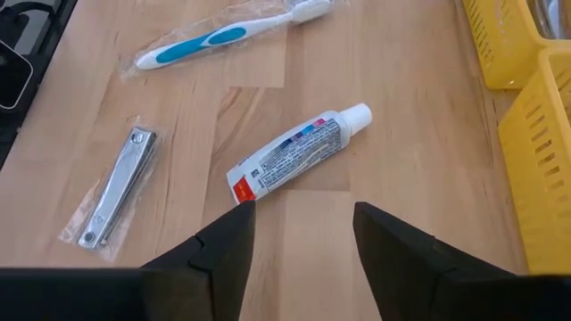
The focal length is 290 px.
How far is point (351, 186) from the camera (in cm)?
18.4
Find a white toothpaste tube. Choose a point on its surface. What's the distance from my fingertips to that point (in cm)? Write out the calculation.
Where the fingertips would meet: at (312, 211), depth ≈ 10.9 cm
White toothpaste tube: at (318, 138), depth ≈ 17.3 cm
Forward = object depth - fingertip depth = 17.3 - 10.9 = 6.4 cm
Right of the fingertips ≈ 1.0 cm
Down from the fingertips ≈ -3.3 cm
Distance = √(forward² + right² + down²) = √(6.4² + 1.0² + (-3.3)²) = 7.3 cm
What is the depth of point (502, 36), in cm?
17.8
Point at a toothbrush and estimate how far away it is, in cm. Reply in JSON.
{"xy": [167, 53], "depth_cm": 22.3}
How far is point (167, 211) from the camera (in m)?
0.18
